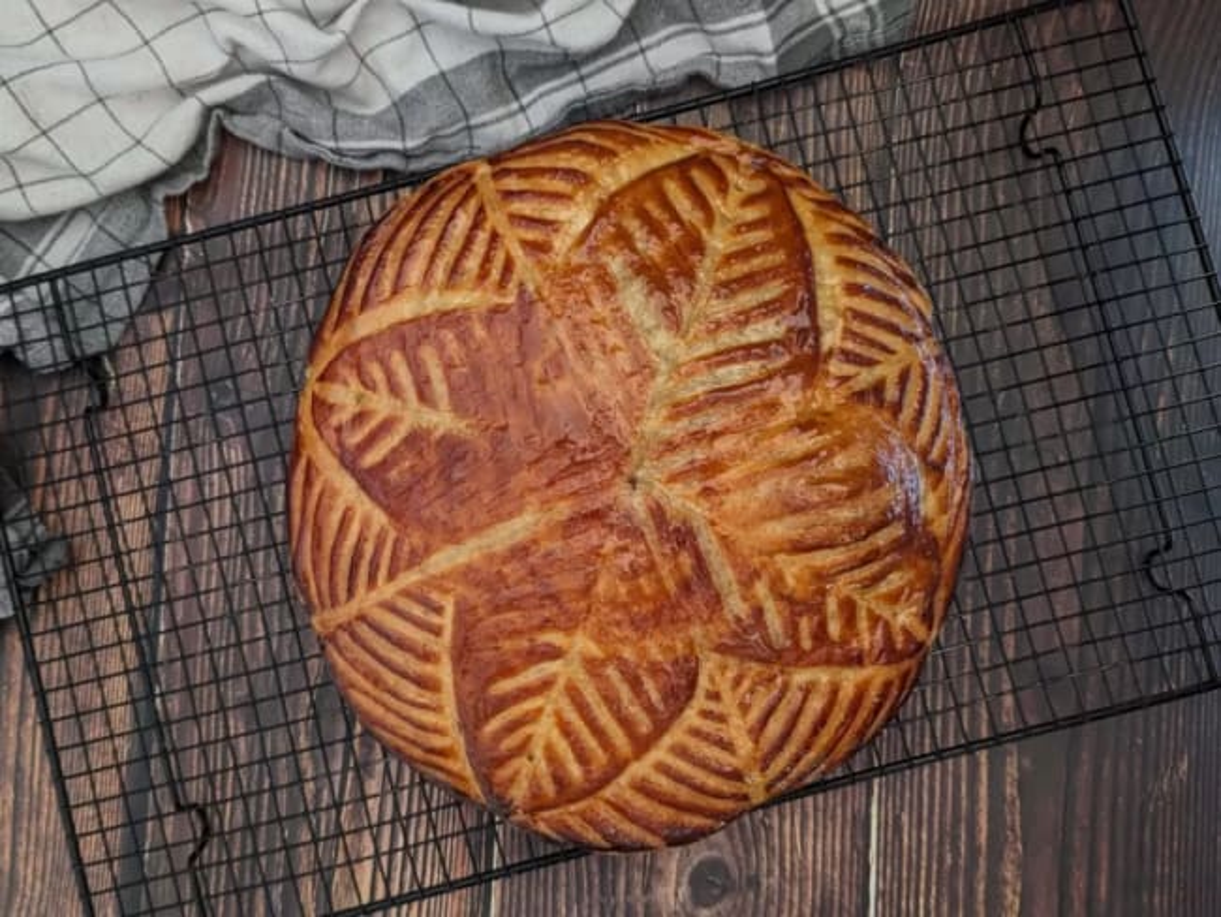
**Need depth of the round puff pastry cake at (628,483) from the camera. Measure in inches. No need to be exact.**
27 in

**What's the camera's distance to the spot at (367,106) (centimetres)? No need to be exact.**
87 cm

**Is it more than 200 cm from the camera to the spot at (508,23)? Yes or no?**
no

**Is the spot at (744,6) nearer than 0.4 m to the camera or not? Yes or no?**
no

